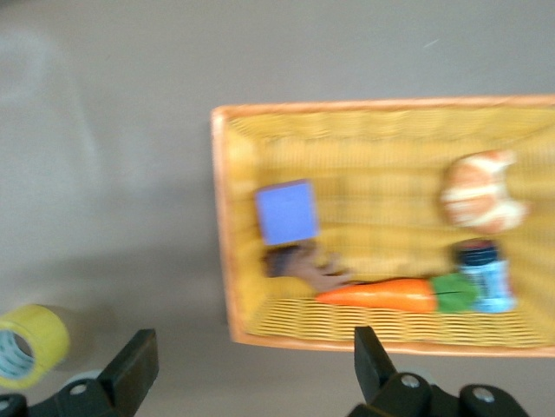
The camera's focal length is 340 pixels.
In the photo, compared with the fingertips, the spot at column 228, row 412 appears lower.
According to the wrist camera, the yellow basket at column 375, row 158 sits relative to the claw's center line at 3.7 inches up.
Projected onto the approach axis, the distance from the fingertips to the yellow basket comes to 10.4 inches.
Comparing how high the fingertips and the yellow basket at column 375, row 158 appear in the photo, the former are lower.
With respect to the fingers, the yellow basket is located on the right.
